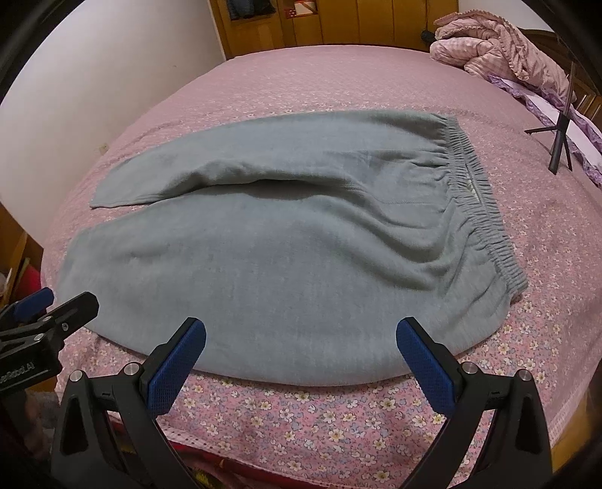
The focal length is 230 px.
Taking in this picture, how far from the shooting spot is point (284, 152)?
26.0cm

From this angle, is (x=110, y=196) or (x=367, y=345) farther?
(x=110, y=196)

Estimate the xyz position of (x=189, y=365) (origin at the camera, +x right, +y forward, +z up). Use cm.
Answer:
(-4.9, 8.5, -4.9)

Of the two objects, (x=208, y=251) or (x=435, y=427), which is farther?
(x=208, y=251)

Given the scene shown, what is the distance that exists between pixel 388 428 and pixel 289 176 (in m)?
0.239

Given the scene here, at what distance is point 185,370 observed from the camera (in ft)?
0.267

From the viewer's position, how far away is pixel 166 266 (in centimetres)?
20.8

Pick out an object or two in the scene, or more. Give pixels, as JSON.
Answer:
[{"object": "small dark tripod", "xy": [560, 138]}]

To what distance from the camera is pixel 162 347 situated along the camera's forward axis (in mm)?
76

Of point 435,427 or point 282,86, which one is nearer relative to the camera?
point 435,427

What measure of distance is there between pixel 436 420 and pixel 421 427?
14 millimetres

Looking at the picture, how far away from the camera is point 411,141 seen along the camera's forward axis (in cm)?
25.0

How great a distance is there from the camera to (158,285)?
0.656 ft

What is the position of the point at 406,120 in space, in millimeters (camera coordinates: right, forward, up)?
(146, 260, 186)

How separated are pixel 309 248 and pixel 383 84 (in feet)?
1.503

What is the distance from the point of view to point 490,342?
138mm

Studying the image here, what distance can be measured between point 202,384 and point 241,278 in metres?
0.102

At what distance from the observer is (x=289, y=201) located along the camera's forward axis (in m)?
0.223
